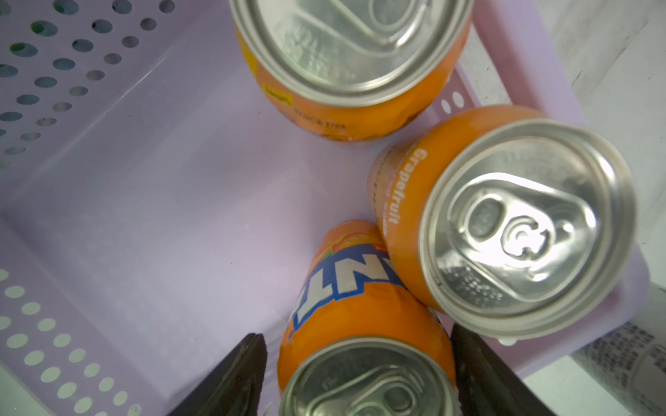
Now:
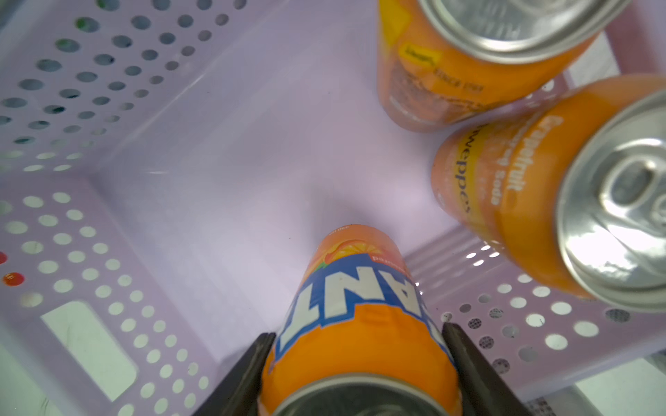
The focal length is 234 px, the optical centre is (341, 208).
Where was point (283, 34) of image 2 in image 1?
[205, 56]
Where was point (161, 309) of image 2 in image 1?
[95, 351]
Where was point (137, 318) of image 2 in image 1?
[62, 364]
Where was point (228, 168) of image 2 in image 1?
[159, 195]
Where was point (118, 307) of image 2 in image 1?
[38, 356]
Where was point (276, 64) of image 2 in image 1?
[200, 87]
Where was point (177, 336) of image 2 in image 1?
[114, 378]
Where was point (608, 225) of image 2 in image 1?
[469, 257]
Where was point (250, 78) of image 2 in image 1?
[174, 102]
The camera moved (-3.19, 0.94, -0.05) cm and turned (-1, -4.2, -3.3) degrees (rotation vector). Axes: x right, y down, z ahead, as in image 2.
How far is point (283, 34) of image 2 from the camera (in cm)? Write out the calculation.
Match in image 1: (205, 56)
Lens distortion: small, but non-square pixels can throw off triangulation
Estimated depth ≈ 15.2 cm
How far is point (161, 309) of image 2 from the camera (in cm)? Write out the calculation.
Match in image 1: (95, 351)
Lens distortion: small, but non-square pixels can throw off triangulation
Estimated depth ≈ 20.2 cm
